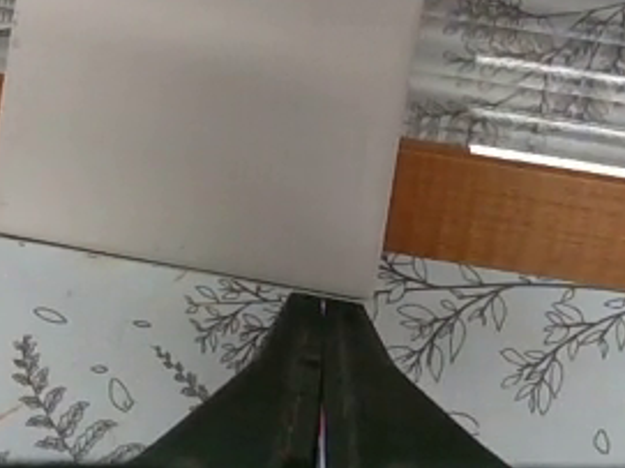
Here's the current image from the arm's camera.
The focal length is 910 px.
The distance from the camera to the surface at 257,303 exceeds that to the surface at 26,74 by 6.3 centimeters.
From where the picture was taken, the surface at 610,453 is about 18.6 centimeters away.
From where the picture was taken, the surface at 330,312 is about 13.3 centimeters away.
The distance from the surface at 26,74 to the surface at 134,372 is 8.3 centimeters.
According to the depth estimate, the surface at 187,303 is 18.9 centimeters from the camera.
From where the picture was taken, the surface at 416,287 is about 18.5 centimeters away.
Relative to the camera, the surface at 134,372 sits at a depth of 19.1 centimeters.
